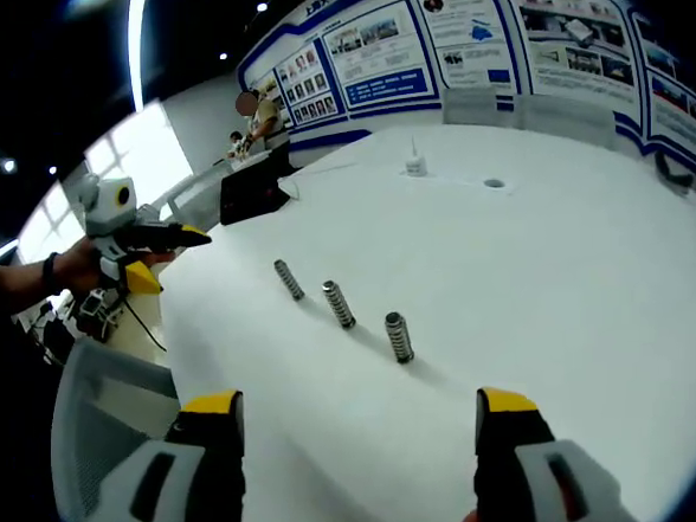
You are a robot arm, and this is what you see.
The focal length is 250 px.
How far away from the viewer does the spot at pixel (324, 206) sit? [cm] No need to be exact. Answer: 52 centimeters.
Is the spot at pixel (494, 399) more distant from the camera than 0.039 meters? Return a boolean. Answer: True
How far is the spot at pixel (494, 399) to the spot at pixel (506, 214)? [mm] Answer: 312 millimeters.
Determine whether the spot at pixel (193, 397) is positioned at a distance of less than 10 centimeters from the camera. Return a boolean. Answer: False
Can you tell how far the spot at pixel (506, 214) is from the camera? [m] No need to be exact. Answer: 0.31 meters.
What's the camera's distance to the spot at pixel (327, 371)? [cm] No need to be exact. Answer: 22 centimeters.
